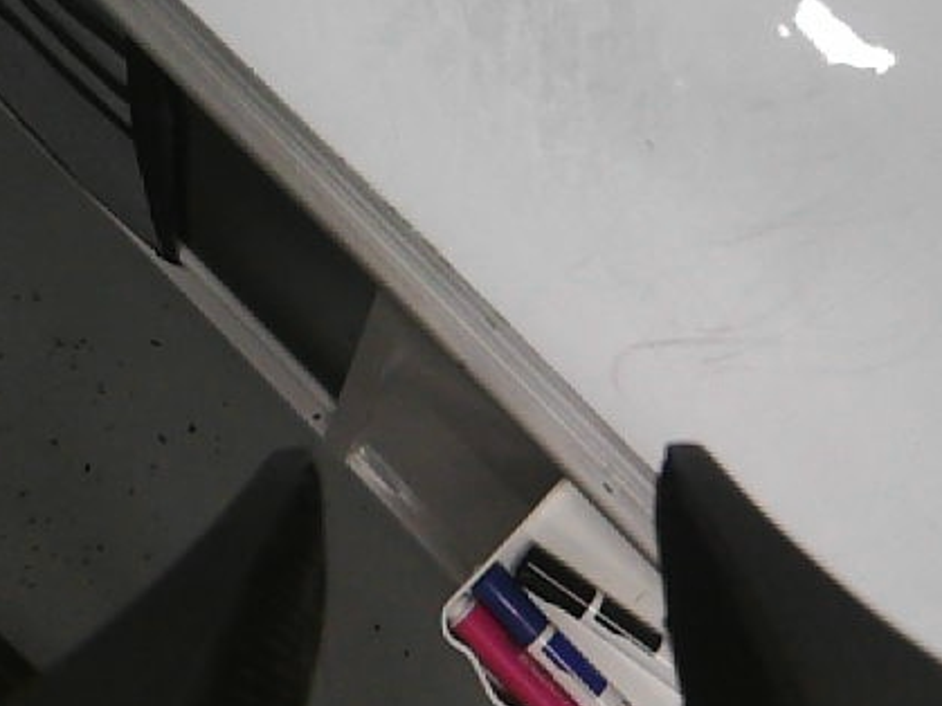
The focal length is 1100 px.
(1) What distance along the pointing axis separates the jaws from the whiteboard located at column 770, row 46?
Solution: 17.1 centimetres
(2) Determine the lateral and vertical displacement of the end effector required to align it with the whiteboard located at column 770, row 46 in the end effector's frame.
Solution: right 6.8 centimetres / up 1.6 centimetres
